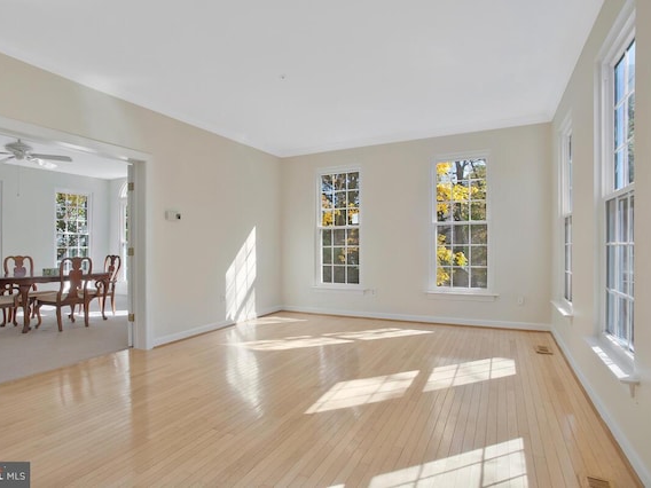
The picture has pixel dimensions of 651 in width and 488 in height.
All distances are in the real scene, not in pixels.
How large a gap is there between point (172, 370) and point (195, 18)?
3003mm

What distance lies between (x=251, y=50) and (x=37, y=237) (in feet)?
23.5

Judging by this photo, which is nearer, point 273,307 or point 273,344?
point 273,344

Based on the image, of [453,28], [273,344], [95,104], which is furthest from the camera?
[273,344]

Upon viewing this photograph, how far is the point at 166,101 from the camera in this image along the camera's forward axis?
169 inches

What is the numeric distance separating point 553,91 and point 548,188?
1322 millimetres

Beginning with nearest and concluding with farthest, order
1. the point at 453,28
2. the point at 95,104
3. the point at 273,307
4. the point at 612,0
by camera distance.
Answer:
the point at 612,0 → the point at 453,28 → the point at 95,104 → the point at 273,307

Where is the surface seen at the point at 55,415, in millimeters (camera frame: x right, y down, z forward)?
(-1888, 1197, 2613)

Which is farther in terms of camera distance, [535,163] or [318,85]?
[535,163]

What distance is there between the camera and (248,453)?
215 centimetres

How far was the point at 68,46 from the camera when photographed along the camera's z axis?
311 cm

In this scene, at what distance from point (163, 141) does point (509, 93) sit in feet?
13.2

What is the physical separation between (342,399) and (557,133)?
3985 mm

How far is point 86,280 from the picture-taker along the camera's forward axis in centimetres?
557

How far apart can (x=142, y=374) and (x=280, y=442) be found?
6.12 feet

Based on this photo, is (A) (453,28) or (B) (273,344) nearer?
(A) (453,28)

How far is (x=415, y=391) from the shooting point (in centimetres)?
307

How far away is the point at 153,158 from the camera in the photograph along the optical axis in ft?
14.3

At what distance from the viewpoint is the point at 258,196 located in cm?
624

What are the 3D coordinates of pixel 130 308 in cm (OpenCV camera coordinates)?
(-227, 75, 435)

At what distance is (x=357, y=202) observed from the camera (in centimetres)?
632

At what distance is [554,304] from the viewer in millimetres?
4537

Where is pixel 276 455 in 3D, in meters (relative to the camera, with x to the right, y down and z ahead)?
(-0.28, 1.19, 2.13)
